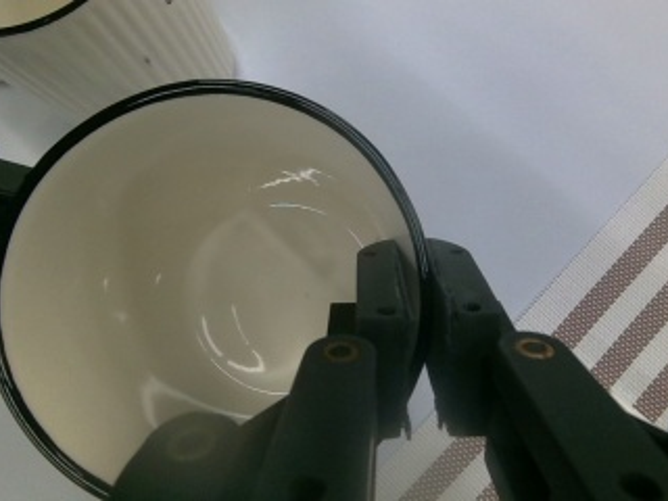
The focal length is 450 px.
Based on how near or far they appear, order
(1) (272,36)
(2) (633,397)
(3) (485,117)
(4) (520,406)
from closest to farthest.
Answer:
(4) (520,406)
(2) (633,397)
(3) (485,117)
(1) (272,36)

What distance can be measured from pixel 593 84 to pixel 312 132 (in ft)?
0.64

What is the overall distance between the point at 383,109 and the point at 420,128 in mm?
22

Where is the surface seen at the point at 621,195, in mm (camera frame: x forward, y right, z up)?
(207, 138, 27)

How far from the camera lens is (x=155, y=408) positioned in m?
0.10

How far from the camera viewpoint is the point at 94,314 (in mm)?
97

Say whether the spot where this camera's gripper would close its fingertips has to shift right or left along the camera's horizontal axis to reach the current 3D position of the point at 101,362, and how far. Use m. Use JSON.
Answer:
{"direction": "left", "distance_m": 0.065}

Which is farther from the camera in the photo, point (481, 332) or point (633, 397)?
point (633, 397)

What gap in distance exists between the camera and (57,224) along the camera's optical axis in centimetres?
8.7

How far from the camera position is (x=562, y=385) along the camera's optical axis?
0.06m

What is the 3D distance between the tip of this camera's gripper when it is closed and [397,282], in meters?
0.03

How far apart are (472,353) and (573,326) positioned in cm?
14.9

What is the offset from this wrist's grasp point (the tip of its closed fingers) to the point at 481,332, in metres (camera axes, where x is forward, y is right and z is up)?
(-0.036, 0.007, -0.005)

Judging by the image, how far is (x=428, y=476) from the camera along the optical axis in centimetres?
19.2

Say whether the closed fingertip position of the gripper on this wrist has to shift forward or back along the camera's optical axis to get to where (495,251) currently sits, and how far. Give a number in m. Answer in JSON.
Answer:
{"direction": "forward", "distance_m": 0.097}

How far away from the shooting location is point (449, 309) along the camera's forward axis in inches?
3.05

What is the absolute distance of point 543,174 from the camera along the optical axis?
21.3 centimetres

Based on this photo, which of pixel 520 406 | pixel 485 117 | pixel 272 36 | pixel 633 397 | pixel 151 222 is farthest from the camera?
pixel 272 36

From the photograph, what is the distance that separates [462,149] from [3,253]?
19.1 cm

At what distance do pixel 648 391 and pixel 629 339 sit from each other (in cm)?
2.3

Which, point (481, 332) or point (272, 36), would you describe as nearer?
point (481, 332)

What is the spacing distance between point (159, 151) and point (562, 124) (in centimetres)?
19.9

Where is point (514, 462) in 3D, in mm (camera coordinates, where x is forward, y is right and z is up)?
(67, 28, -32)

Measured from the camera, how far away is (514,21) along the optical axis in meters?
0.23

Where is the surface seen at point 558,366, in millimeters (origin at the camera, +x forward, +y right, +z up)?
(64, 33, -17)

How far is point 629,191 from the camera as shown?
20.7 cm

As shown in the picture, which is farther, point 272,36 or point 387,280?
point 272,36
